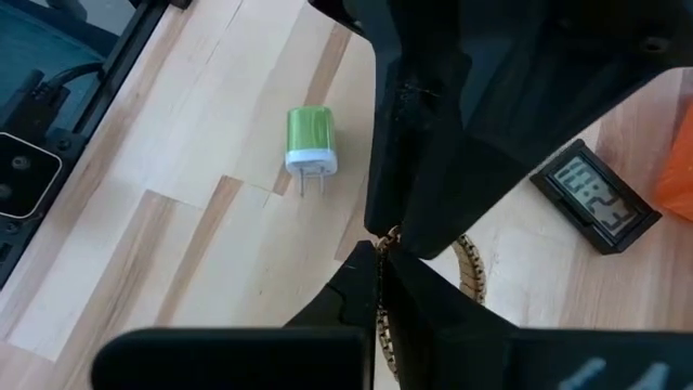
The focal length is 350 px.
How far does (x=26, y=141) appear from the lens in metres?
0.202

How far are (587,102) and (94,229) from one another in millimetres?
261

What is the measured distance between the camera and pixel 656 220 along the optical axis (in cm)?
19.7

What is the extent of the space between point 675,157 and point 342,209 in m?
0.200

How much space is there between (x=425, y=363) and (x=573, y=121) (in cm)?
6.8

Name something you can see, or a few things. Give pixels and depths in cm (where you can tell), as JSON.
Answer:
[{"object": "small black clock", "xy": [590, 200], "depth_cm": 20.3}, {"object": "green charger", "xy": [311, 138], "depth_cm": 20.0}, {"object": "band", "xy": [380, 309]}]

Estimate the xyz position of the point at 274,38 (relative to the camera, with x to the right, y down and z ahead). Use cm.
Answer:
(-5.3, -11.5, 25.5)

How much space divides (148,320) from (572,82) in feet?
0.763

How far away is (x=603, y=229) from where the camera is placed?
0.649ft

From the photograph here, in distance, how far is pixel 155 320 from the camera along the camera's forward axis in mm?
206

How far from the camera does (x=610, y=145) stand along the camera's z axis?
0.224 metres

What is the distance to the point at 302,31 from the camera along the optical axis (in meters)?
0.255

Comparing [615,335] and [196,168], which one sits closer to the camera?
[615,335]

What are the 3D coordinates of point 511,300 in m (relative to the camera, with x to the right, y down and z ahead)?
(0.095, 0.060, 0.202)

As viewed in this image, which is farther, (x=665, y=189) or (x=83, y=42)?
(x=83, y=42)

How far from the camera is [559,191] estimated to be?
0.675ft

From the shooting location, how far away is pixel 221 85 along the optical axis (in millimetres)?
246
